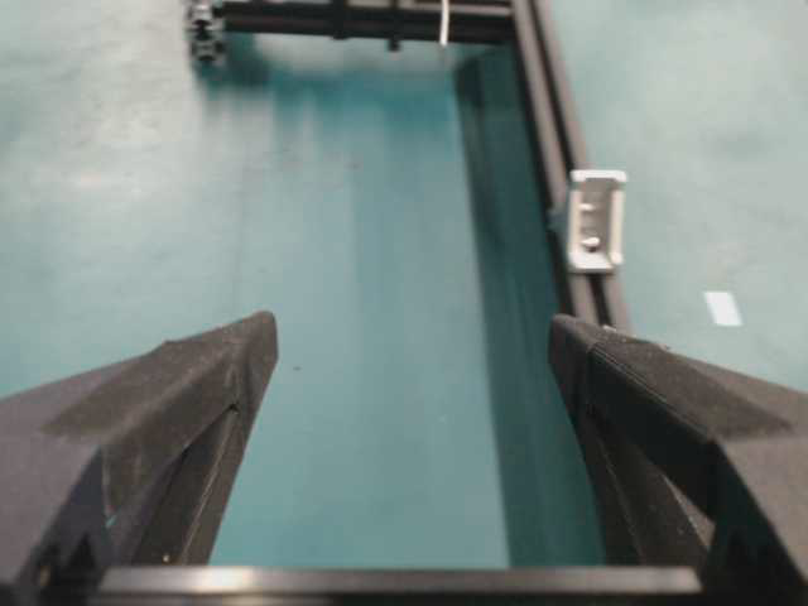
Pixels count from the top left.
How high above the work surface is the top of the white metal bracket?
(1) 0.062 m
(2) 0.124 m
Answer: (1)
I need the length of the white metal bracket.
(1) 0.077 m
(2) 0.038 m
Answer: (2)
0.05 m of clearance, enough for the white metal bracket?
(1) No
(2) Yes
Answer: (2)
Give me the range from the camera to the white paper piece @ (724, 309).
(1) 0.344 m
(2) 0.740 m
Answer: (1)
